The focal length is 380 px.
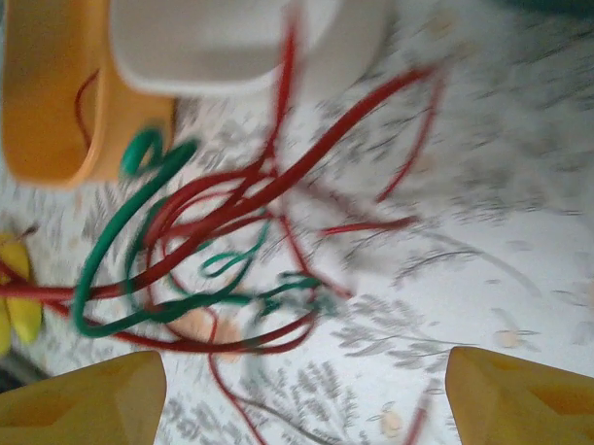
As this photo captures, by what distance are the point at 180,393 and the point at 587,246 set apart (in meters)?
0.28

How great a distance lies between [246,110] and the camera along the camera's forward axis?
0.25m

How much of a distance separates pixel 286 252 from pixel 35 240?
0.36 m

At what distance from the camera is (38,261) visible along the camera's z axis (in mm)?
431

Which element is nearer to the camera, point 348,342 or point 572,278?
point 572,278

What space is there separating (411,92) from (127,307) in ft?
0.93

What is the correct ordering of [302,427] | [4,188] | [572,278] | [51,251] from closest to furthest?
[572,278] → [302,427] → [51,251] → [4,188]

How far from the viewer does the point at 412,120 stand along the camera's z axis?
18.9cm

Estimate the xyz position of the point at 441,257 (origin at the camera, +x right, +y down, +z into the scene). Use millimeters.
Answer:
(69, 17, 180)

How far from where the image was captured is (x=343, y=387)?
0.21 metres

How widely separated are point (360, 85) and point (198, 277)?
172 millimetres

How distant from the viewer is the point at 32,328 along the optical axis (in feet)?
1.33

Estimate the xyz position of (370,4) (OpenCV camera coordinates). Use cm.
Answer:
(3.3, -9.7, 16.6)

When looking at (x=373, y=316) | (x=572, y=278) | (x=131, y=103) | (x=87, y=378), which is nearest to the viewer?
(x=87, y=378)

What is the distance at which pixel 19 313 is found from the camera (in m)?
0.40

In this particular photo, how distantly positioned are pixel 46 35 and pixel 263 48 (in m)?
0.23

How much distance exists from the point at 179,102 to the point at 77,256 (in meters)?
0.20

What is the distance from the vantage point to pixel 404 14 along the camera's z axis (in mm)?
191

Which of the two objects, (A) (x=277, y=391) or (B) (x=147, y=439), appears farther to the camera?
(A) (x=277, y=391)

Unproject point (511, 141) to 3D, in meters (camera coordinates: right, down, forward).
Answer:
(0.094, -0.035, 0.164)

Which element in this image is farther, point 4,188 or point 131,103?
point 4,188

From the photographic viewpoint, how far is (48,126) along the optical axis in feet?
1.12

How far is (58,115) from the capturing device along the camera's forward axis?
1.145 ft
